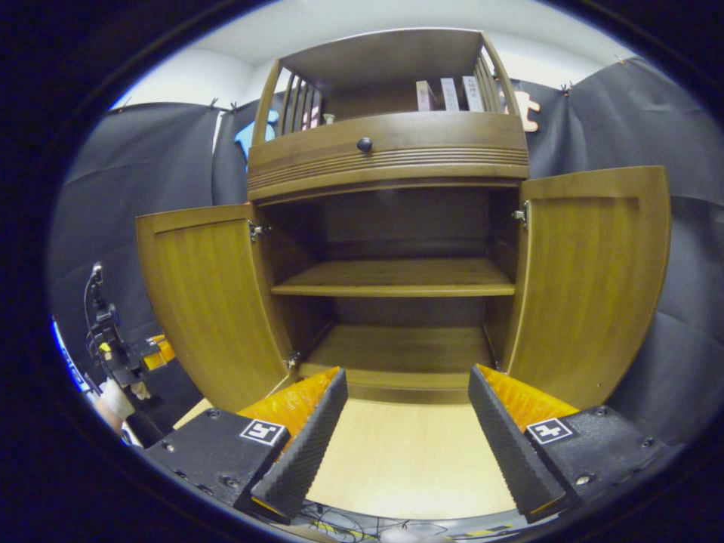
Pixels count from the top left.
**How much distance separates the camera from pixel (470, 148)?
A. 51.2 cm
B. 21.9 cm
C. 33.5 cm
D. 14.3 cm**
C. 33.5 cm

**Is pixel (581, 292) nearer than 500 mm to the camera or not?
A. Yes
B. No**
A. Yes

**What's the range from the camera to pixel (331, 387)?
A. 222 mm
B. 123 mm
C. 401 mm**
B. 123 mm

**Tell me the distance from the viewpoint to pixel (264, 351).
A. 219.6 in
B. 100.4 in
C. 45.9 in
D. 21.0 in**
D. 21.0 in

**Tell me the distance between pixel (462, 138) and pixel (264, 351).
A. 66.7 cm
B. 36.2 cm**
A. 66.7 cm

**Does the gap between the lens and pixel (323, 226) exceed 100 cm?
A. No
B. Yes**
A. No

